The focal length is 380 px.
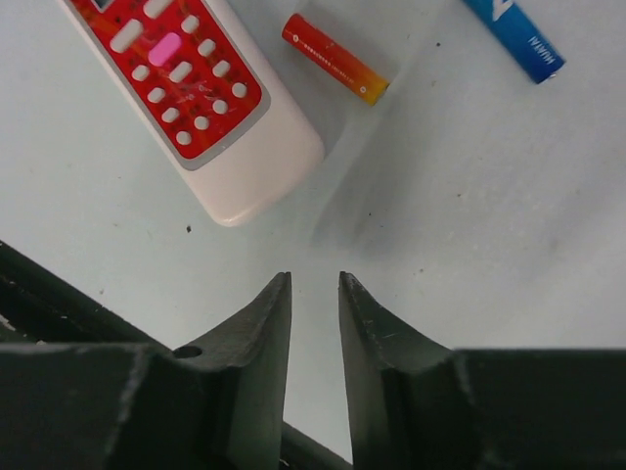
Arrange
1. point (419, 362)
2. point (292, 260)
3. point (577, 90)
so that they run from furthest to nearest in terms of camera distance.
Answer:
point (292, 260) > point (577, 90) > point (419, 362)

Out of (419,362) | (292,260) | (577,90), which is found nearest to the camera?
(419,362)

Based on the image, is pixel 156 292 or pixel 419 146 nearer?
pixel 419 146

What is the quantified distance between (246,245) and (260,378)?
104 mm

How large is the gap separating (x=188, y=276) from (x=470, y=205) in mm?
127

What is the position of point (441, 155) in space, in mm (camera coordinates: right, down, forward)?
(47, -31, 144)

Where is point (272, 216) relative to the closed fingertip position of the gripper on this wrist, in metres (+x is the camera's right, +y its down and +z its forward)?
(-0.018, -0.026, 0.014)

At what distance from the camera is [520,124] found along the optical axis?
13.6 centimetres

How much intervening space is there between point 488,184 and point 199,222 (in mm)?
121

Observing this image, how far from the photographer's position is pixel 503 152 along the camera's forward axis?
139 mm

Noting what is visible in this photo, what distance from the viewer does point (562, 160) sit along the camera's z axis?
0.136 meters

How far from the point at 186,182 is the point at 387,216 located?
82 mm

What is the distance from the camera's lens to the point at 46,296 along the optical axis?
20.3cm

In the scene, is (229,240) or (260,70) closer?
(260,70)

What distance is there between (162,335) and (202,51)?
132mm

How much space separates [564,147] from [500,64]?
0.037m

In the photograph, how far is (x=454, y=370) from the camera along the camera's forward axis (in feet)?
0.107

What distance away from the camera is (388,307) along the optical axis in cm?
16.1

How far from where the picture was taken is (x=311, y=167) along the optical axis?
0.474ft

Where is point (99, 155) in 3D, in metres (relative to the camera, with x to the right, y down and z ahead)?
(-0.100, -0.038, 0.174)

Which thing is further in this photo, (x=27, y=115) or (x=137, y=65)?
(x=27, y=115)

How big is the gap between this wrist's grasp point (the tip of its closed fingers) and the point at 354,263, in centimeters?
2.1

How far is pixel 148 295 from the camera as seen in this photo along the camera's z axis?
186 millimetres

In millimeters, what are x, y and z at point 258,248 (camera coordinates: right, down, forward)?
(-26, 5, 168)

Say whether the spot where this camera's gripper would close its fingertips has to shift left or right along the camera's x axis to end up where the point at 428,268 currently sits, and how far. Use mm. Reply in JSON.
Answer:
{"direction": "right", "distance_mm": 46}

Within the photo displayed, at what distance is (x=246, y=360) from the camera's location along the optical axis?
6.8 cm

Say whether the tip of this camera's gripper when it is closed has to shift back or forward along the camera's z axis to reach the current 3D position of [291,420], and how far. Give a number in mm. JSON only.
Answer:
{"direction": "forward", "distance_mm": 36}
